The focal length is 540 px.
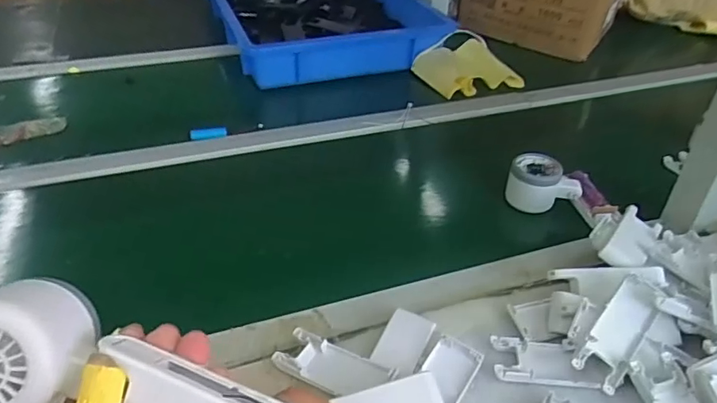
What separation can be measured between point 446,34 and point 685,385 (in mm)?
684

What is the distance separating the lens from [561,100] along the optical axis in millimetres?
866

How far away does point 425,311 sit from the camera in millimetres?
513

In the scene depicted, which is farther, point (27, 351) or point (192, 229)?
point (192, 229)

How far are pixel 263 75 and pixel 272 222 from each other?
0.254m

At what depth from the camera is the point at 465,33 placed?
96.0 centimetres

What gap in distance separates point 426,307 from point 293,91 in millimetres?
551

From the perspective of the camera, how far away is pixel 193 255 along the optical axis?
753mm

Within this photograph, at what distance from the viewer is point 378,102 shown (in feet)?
3.118

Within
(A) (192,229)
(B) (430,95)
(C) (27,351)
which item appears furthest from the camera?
(B) (430,95)

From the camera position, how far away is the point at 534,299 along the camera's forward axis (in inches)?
20.30

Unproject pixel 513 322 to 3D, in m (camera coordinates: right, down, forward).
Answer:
(0.140, 0.109, 0.491)

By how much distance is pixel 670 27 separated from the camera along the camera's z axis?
1.183 m

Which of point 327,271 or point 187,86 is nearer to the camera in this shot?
point 327,271

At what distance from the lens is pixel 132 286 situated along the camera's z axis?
0.732 m

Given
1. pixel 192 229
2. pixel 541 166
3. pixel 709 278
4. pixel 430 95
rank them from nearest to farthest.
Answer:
pixel 709 278
pixel 541 166
pixel 192 229
pixel 430 95

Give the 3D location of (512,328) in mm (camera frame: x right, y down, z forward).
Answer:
(138, 113, 487)

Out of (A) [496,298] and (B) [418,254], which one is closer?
(A) [496,298]

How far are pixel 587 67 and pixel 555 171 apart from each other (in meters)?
0.584

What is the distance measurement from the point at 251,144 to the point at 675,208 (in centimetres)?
53.9

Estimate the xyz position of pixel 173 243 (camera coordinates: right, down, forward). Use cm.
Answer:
(-25.5, 5.7, 74.8)

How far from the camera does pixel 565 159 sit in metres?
1.036

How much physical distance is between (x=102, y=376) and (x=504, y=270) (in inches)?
16.76
